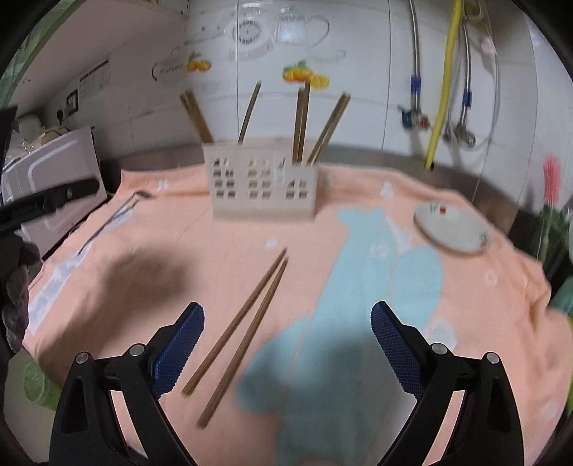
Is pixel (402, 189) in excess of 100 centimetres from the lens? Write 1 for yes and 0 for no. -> 0
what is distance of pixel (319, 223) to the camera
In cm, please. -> 39.2 centimetres
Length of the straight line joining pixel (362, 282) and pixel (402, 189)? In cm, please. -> 29.2 centimetres
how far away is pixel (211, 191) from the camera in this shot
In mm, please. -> 369 millimetres
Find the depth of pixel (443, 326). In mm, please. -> 208 millimetres
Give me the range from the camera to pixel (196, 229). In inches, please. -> 14.5 inches
